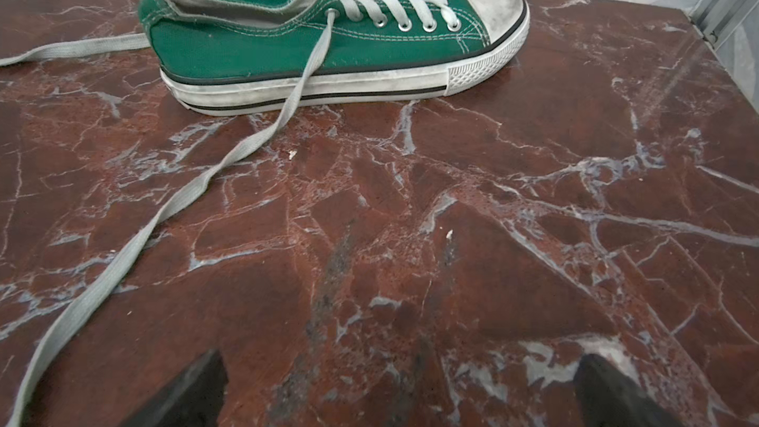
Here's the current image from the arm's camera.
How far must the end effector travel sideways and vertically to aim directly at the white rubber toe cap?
7.9 centimetres right and 6.9 centimetres up in the tool frame.
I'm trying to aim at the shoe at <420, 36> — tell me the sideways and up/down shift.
2.0 centimetres right and 5.1 centimetres up, roughly.
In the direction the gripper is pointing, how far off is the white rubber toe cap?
Around 22.4 centimetres forward.
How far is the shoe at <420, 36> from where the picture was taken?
The shoe at <420, 36> sits about 24.6 centimetres away.
